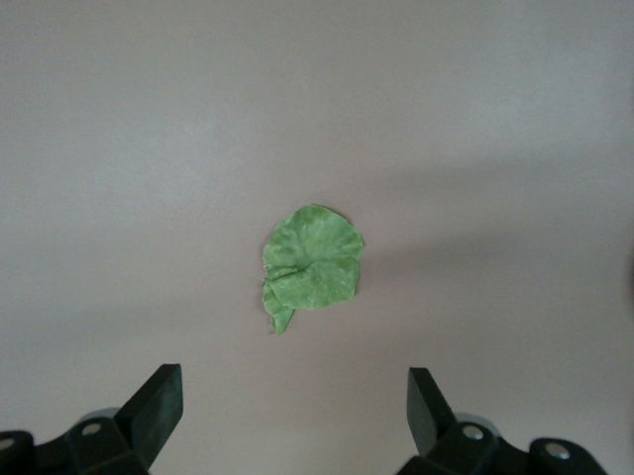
Prompt: what is distance of pixel 565,199 to the camera
A) 16.1 inches
B) 35.2 inches
C) 7.4 inches
D) 3.4 inches
Response: A

Prompt: camera to pixel 266,315 distance pls
A) 113.4 inches
B) 16.9 inches
C) 31.8 inches
D) 60.1 inches
Response: B

Prompt: Taking depth into account, what's the distance between pixel 68,164 and pixel 565,199?
A) 30.3 inches
B) 20.7 inches
C) 44.4 inches
Response: B

Prompt: Tell me the distance from the viewpoint to pixel 352,266.
A) 16.1 inches
B) 8.6 inches
Response: A

